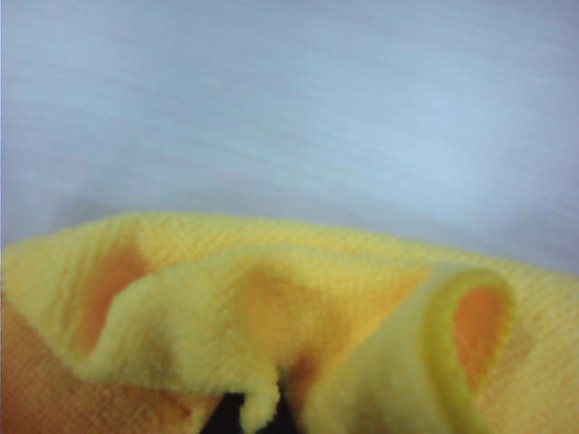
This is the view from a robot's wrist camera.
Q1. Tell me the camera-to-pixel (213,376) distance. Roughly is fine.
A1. Estimated at 0.09 metres.

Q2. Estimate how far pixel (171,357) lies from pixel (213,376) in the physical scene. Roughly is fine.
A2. Straight line: 0.01 metres.

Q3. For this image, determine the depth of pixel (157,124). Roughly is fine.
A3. Roughly 0.11 metres from the viewpoint.

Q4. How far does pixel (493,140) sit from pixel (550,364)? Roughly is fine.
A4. About 0.06 metres apart.

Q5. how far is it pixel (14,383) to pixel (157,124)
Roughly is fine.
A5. That's roughly 0.07 metres.

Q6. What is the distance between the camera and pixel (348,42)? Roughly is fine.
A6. It's about 0.11 metres away.

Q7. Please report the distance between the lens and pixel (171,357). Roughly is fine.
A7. It's 0.09 metres away.

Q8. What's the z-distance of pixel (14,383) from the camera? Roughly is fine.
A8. 0.10 metres or so.

